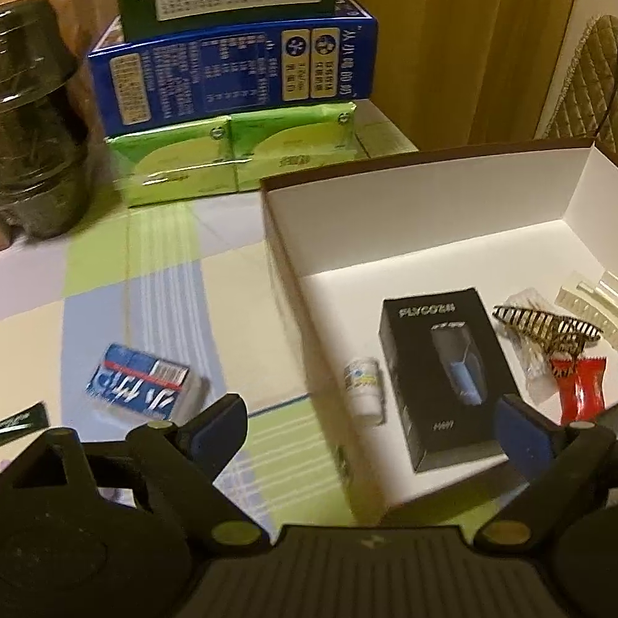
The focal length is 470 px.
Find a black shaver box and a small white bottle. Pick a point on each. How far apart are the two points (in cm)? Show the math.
Black shaver box: at (443, 378), depth ≈ 30.7 cm
Small white bottle: at (366, 391), depth ≈ 31.5 cm
Gap in the image plane ≈ 5.3 cm
Depth gap = 31.5 - 30.7 = 0.8 cm
Total distance = √(gap in the image plane² + depth gap²) = √(5.3² + 0.8²) = 5.4 cm
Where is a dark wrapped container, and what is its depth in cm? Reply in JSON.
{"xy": [31, 131], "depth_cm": 32.3}
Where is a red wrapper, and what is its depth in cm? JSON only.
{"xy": [583, 394], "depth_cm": 33.4}
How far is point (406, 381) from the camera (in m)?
0.30
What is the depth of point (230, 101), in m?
0.40
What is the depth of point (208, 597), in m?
0.05
